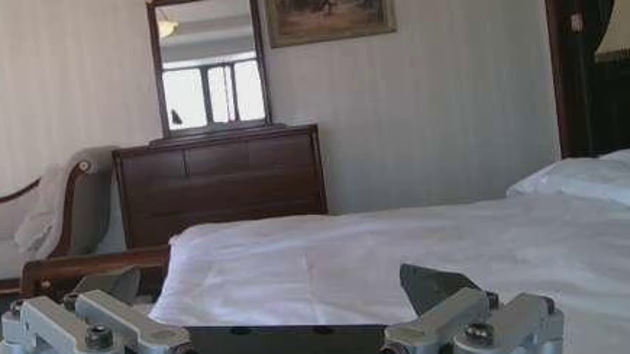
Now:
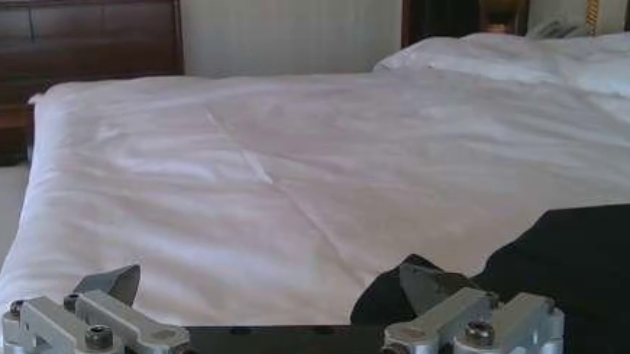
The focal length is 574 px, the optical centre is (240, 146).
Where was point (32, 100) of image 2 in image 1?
[170, 242]
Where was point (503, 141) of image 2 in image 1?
[586, 290]
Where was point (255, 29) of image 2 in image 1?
[398, 152]
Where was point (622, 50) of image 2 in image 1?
out of view
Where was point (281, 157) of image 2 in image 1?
[349, 309]
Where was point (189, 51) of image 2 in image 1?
[330, 179]
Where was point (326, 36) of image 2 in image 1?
[475, 153]
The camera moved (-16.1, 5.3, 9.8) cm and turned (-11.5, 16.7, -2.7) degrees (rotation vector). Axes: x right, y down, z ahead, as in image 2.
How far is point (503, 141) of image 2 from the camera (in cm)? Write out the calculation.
In image 1: (586, 290)
Lens distortion: small
Corrected for the turn = (586, 290) rotated by (11.5, -16.7, 2.7) degrees = (377, 172)
Disparity in x = 377 − 503 = -126 px
Pixels from centre = 377 − 240 = 137 px
Depth = (focal length × move right − pixels from centre × move ahead) / disparity = (574 × (-16.1) − 137 × 9.8) / (-126) = (-9241.4 − 1342.6) / (-126) = -10584 / (-126) = 84.0 cm
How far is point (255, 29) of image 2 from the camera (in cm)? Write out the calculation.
In image 1: (398, 152)
Lens distortion: small
Corrected for the turn = (398, 152) rotated by (11.5, -16.7, 2.7) degrees = (230, 40)
Disparity in x = 230 − 255 = -25 px
Pixels from centre = 230 − 240 = -10 px
Depth = (focal length × move right − pixels from centre × move ahead) / disparity = (574 × (-16.1) − (-10) × 9.8) / (-25) = (-9241.4 − (-98)) / (-25) = -9143.4 / (-25) = 365.7 cm
